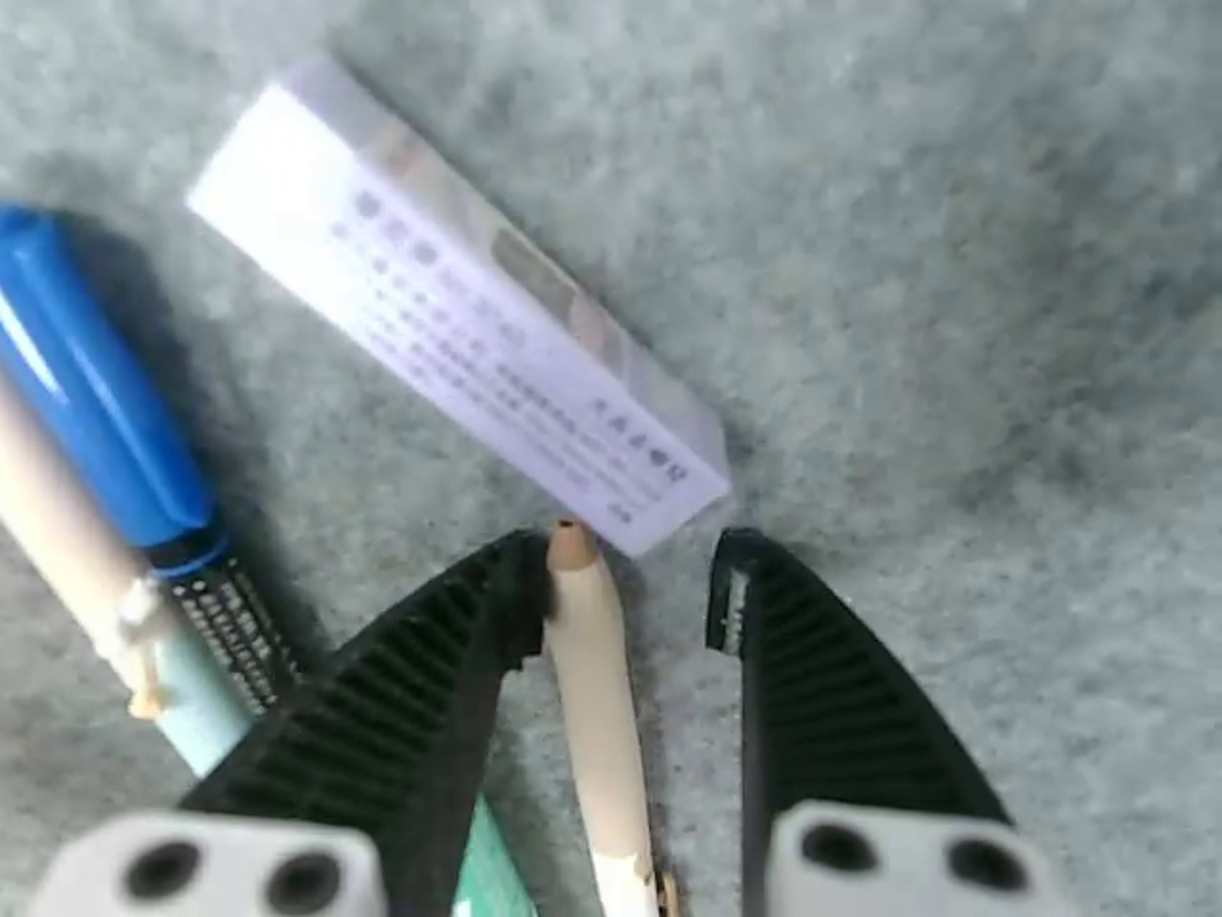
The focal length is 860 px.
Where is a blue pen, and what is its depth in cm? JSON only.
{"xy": [65, 358], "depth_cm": 10.4}
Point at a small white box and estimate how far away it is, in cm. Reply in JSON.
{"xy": [319, 186], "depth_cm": 8.5}
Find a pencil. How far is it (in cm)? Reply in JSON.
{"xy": [587, 650], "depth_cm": 13.3}
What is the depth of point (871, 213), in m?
0.100
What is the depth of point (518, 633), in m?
0.127
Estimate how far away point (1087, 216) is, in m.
0.100
